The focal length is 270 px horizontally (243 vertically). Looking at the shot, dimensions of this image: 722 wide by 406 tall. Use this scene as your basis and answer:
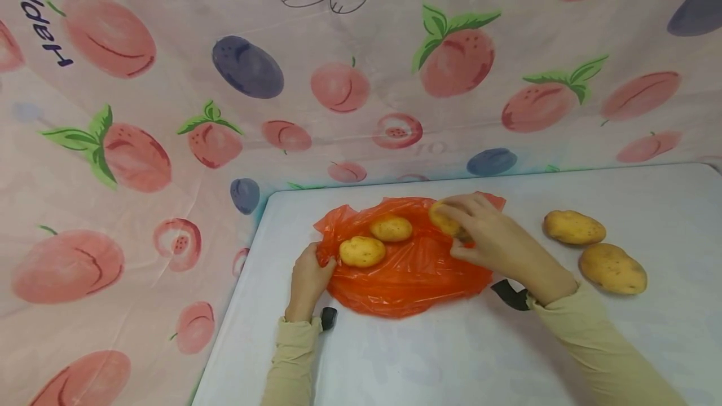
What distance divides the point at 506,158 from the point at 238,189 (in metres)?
0.611

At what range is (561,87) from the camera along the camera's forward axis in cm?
42.7

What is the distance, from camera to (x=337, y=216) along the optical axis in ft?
1.833

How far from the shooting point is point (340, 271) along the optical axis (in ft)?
1.761

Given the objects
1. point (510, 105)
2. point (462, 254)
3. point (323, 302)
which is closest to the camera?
point (462, 254)

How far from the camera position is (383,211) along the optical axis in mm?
532

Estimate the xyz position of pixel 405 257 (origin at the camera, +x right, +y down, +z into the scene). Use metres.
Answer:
(0.094, 0.119, 0.547)

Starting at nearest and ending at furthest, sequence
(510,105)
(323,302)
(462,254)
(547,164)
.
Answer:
(462,254) → (510,105) → (323,302) → (547,164)

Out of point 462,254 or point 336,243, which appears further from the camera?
point 336,243

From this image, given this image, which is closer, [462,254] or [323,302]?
[462,254]

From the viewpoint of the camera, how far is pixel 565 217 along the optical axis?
0.489 m

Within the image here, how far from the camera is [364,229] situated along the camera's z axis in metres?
0.557

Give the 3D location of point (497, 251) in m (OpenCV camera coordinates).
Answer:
(0.165, 0.064, 0.326)

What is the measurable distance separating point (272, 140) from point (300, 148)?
5.9 cm

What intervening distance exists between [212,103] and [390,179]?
1.374 ft

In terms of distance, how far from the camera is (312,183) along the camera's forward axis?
70.3 cm

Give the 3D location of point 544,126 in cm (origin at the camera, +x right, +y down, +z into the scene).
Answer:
(34.0, -15.9, 49.8)

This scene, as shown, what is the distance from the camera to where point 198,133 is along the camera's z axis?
0.521 m

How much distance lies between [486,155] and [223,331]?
2.183ft

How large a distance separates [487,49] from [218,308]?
2.231 feet

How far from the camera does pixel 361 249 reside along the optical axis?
0.522 m

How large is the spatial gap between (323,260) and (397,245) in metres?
0.160

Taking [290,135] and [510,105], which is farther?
[290,135]
